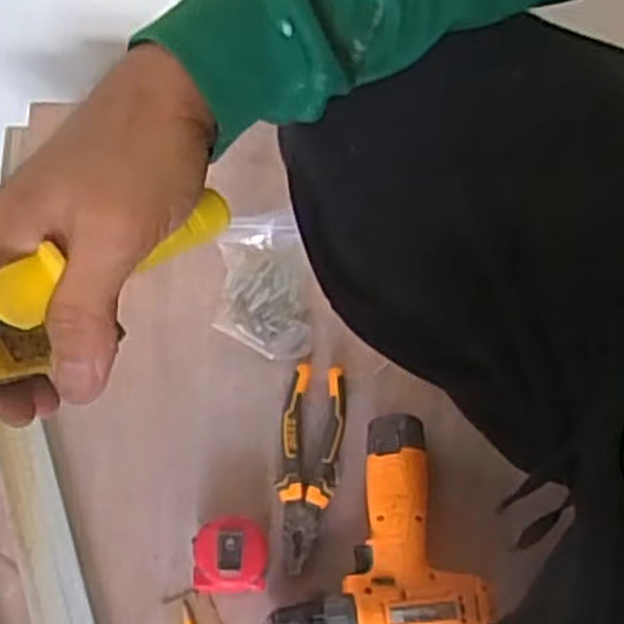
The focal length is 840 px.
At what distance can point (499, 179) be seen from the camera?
45.0cm

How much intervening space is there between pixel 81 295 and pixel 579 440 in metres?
0.271

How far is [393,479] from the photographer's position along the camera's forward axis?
0.698m

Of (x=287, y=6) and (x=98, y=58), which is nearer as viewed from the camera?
(x=287, y=6)

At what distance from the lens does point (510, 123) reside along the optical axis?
44.4cm

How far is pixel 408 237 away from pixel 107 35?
0.749 meters

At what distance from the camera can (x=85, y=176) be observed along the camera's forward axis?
0.311 m

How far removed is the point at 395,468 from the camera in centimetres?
70.1

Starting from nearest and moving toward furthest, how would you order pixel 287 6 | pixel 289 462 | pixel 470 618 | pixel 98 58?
pixel 287 6, pixel 470 618, pixel 289 462, pixel 98 58

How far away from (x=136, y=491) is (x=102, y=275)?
1.539ft

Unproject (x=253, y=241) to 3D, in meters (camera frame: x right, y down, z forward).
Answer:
(-0.057, -0.063, 0.814)

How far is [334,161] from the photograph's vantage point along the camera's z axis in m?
0.449

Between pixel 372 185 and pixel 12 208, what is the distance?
0.650ft

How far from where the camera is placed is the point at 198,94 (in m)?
0.339

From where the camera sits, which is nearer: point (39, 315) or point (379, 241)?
point (39, 315)

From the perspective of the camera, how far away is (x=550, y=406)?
448mm

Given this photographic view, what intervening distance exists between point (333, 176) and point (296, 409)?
0.335 metres

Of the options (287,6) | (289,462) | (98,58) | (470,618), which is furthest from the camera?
(98,58)

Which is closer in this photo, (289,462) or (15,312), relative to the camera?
(15,312)

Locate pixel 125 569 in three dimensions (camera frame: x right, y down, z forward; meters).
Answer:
(-0.165, 0.227, 0.705)

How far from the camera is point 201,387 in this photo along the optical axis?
779mm

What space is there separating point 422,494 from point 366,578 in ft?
0.280

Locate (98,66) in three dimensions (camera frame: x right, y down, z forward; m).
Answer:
(-0.276, -0.307, 1.131)
